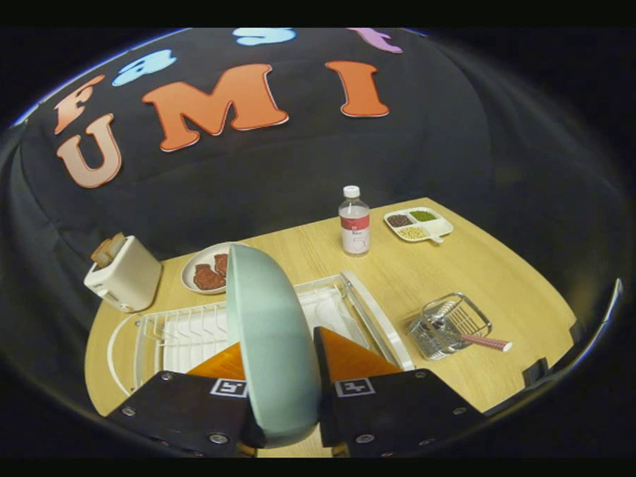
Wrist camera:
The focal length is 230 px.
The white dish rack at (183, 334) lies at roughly 35.4 cm from the camera.
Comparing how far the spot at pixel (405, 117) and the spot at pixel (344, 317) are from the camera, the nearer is the spot at pixel (344, 317).
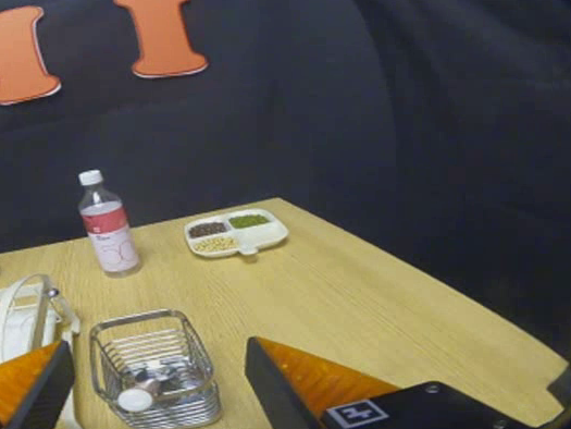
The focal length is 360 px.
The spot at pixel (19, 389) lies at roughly 7.9 cm from the camera.
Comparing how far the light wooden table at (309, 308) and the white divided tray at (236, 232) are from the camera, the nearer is the light wooden table.
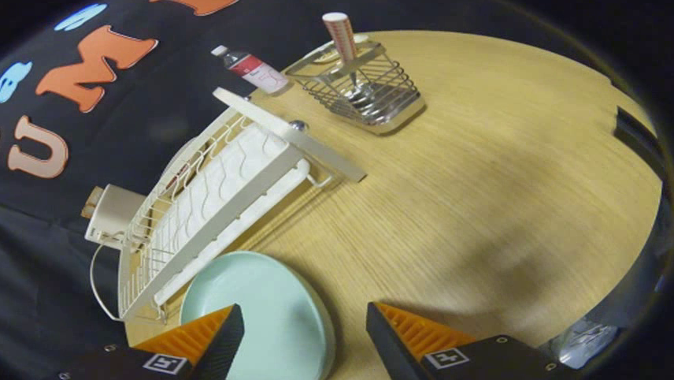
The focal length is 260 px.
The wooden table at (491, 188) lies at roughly 16.2 cm from the camera.
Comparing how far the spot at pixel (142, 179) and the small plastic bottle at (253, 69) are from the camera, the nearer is the small plastic bottle at (253, 69).
